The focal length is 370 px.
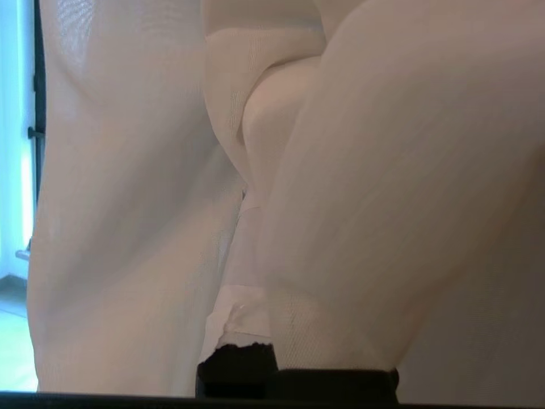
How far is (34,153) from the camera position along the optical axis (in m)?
2.229

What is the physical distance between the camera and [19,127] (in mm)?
2118

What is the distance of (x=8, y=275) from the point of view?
92.36 inches

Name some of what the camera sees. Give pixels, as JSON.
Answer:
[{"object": "curtains", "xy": [124, 199]}]

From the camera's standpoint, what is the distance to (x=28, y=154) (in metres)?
2.201

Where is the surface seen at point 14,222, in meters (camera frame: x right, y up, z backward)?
(-1.661, -0.119, -2.245)

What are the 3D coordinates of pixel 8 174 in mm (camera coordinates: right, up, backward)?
(-1643, 189, -2171)

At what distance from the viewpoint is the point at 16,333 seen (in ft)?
6.449

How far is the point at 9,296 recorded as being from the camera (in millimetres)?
2231

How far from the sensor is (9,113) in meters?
2.088

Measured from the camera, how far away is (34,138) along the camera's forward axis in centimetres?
221.1
